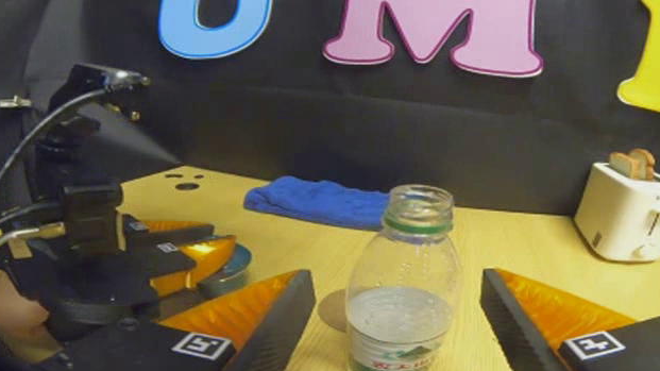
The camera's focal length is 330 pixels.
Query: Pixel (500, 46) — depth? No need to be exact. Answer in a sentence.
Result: Seen from the camera, pixel (500, 46) lies at a depth of 0.44m.
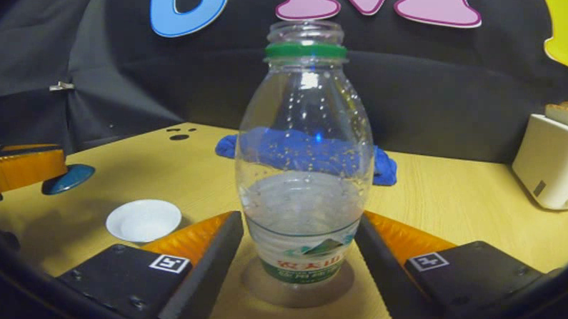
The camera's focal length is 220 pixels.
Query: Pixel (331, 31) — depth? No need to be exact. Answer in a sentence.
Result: Seen from the camera, pixel (331, 31) lies at a depth of 0.08m.
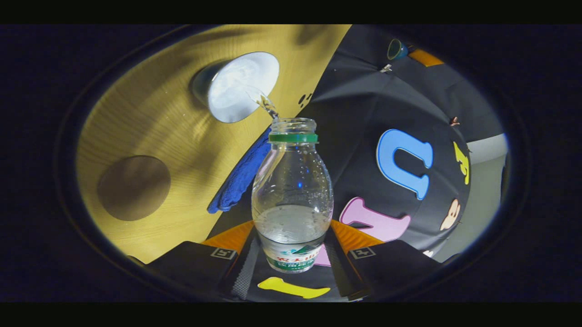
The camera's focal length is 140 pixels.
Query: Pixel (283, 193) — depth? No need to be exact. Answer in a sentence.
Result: Seen from the camera, pixel (283, 193) lies at a depth of 0.09m.
